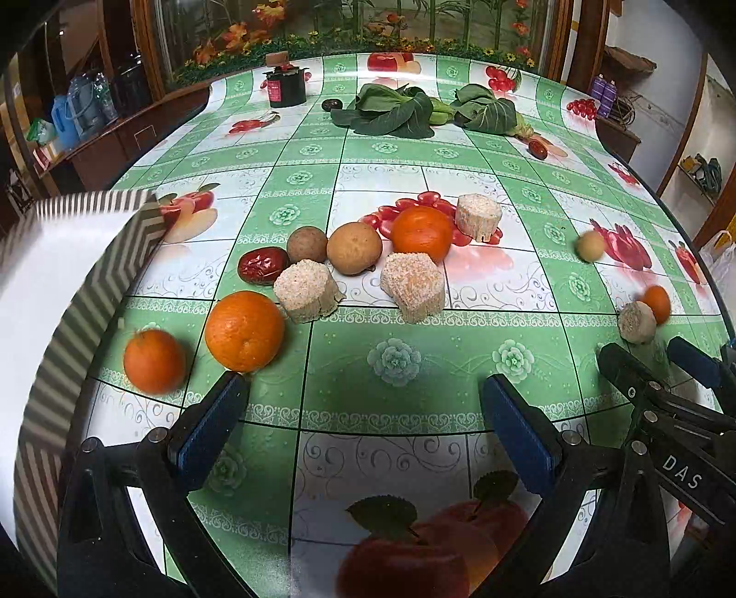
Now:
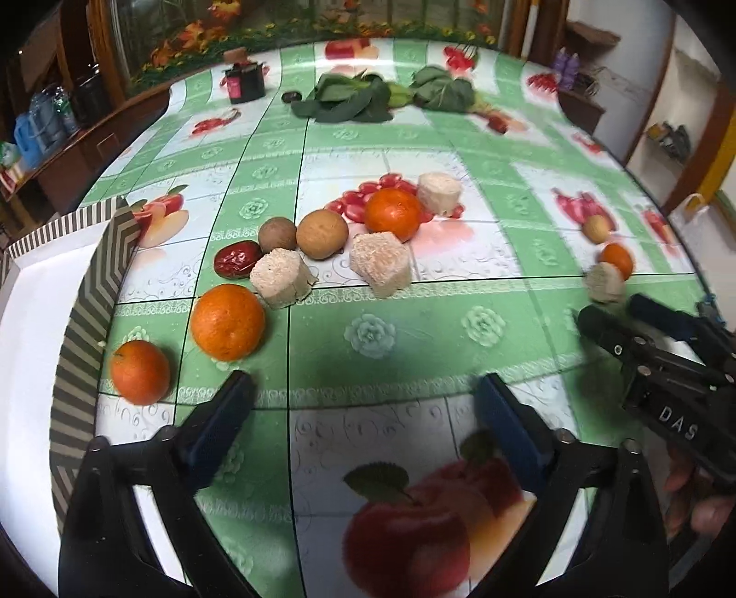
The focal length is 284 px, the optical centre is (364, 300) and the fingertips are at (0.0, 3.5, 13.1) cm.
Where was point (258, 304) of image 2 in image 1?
[279, 316]
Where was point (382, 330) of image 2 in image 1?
[408, 357]
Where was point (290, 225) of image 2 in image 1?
[321, 235]
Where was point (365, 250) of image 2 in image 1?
[397, 270]
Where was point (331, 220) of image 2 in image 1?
[365, 234]
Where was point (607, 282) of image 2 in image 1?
[640, 323]
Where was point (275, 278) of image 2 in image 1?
[300, 291]
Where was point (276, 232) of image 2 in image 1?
[306, 241]
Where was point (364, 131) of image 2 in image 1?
[404, 146]
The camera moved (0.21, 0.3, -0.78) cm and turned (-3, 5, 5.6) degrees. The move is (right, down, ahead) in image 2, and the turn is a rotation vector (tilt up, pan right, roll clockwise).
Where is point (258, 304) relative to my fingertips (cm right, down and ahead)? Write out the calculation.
In image 1: (279, 316)
Lens distortion: small
Without the rotation = (279, 316) rotated by (3, -5, -5.6) degrees = (253, 311)
Shift in y = 311 − 304 = 7 px, too small to triangulate
Depth by eye ≈ 11.6 cm
Right of the camera ≈ -4.6 cm
Down from the camera ≈ 0.2 cm
Offset = (right, down, depth) − fingertips = (-4.6, 0.2, 11.6) − (0.0, 3.5, 13.1) = (-4.6, -3.3, -1.5) cm
Would closing now pinch that exact spot? no
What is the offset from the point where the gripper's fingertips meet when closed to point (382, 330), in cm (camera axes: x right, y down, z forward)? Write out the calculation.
In image 1: (408, 357)
Lens distortion: small
Without the rotation = (408, 357) rotated by (3, -5, -5.6) degrees = (387, 338)
Shift in y = 338 − 330 = 8 px, too small to triangulate
Depth by eye ≈ 13.4 cm
Right of the camera = (x − centre x) × depth / focal length = (382 − 364) × 13.4 / 284 = 0.8 cm
Down from the camera = (y − centre y) × depth / focal length = (330 − 300) × 13.4 / 284 = 1.4 cm
Offset = (right, down, depth) − fingertips = (0.8, 1.4, 13.4) − (0.0, 3.5, 13.1) = (0.8, -2.1, 0.3) cm
Would closing now pinch that exact spot? no
